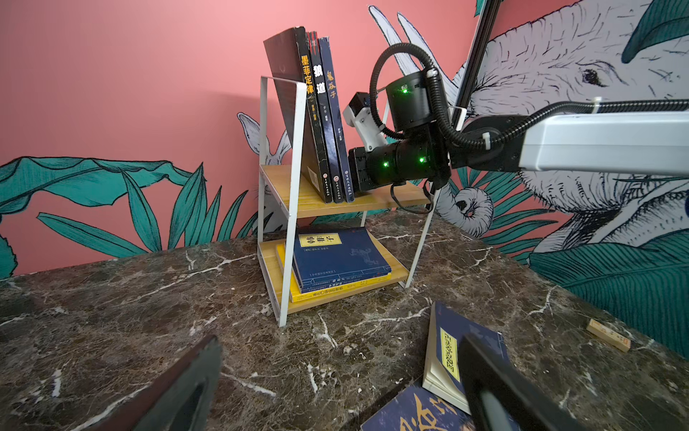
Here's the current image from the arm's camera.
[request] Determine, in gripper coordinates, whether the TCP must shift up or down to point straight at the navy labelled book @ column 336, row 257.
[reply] Down
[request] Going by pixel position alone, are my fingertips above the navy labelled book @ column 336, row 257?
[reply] No
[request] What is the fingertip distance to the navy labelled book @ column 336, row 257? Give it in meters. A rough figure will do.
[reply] Roughly 0.39 m
